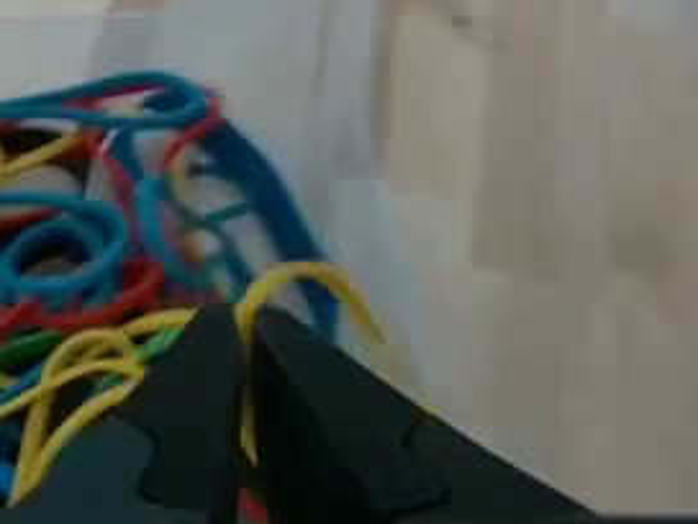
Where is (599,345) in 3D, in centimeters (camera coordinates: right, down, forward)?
(7.1, 2.4, 26.6)

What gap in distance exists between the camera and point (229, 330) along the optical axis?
97 millimetres

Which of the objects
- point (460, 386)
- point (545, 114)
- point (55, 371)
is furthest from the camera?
point (545, 114)

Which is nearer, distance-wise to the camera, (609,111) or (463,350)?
(463,350)

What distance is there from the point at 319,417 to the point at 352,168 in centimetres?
19.6

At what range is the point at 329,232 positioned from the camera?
0.841 feet

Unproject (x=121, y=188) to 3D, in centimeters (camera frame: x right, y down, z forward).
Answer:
(-5.6, -1.8, 19.8)

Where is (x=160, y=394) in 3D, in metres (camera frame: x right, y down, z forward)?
(-0.018, 0.013, 0.078)

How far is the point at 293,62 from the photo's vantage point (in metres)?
0.278

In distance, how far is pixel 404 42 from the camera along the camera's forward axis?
294 millimetres

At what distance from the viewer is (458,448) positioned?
73mm

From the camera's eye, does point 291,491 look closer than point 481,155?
Yes

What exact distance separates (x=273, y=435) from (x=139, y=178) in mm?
126

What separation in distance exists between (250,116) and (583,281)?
0.114 meters

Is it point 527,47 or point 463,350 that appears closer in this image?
point 463,350

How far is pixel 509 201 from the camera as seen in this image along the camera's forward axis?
0.278 m

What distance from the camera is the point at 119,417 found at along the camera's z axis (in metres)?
0.073

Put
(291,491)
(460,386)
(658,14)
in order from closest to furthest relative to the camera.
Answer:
(291,491), (460,386), (658,14)

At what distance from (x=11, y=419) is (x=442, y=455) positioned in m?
0.119

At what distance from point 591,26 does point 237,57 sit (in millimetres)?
132

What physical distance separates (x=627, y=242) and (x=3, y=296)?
195mm

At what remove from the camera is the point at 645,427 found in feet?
0.851

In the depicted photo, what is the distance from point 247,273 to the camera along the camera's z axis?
0.233 m
